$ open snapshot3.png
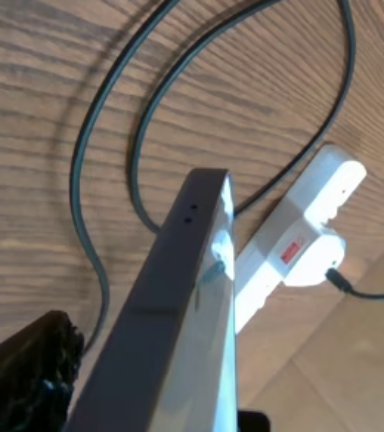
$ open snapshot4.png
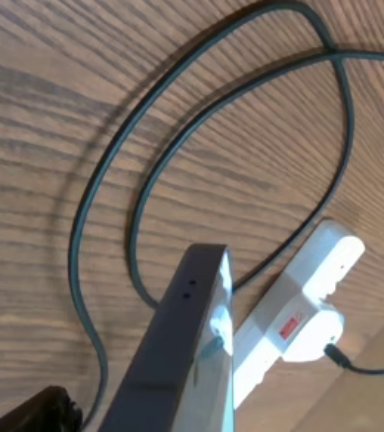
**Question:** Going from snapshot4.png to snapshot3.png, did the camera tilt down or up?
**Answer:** down

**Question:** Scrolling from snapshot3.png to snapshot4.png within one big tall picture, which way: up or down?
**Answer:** up

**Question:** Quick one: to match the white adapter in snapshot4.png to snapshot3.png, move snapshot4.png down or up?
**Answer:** up

